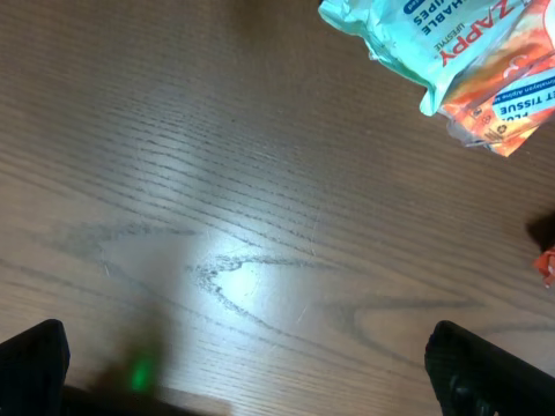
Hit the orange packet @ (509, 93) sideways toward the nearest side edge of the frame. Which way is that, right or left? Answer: Right
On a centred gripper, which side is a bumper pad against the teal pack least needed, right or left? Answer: Left
